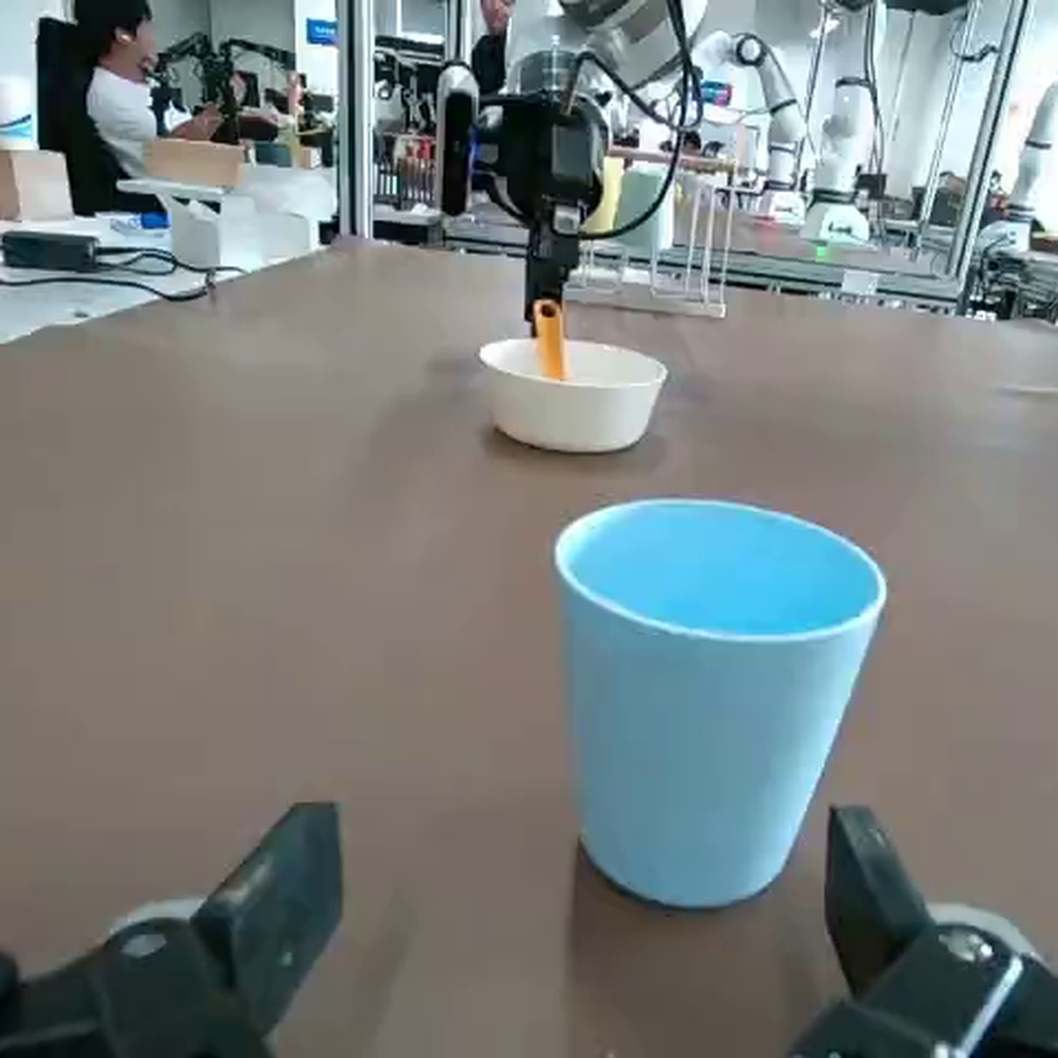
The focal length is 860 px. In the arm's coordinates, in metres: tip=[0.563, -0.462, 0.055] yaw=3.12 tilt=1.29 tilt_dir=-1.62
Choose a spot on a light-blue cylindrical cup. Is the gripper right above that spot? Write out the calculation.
Light-blue cylindrical cup: at (721, 721)
Going straight down, the gripper lands at: (567, 1035)
Gap right in the picture ~ 0.025 m
Gap up in the picture ~ 0.026 m
Picture right, in the arm's axes = (cos(yaw), sin(yaw)) = (cos(3.12), sin(3.12)) = (-1.000, 0.022)
Picture up, in the arm's axes = (-sin(yaw), cos(yaw)) = (-0.022, -1.000)
Move = gap right * picture right + gap up * picture up = 0.025 * (-1.000, 0.022) + 0.026 * (-0.022, -1.000) = (-0.026, -0.025) m
New position = tip + move = (0.563, -0.462) + (-0.026, -0.025) = (0.537, -0.487) m
Length of the move = sqrt((-0.026)**2 + (-0.025)**2) = 0.036 m
Lined up (within 0.02 m)? 0.036 >= 0.02, so no
